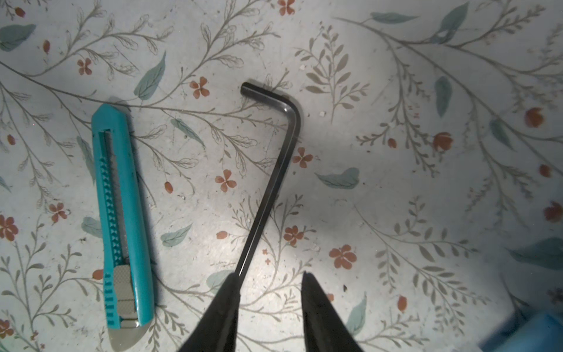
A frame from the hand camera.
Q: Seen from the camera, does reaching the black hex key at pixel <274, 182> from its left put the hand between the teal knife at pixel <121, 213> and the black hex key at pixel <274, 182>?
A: yes
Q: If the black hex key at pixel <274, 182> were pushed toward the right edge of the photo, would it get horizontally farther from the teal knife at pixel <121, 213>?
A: yes
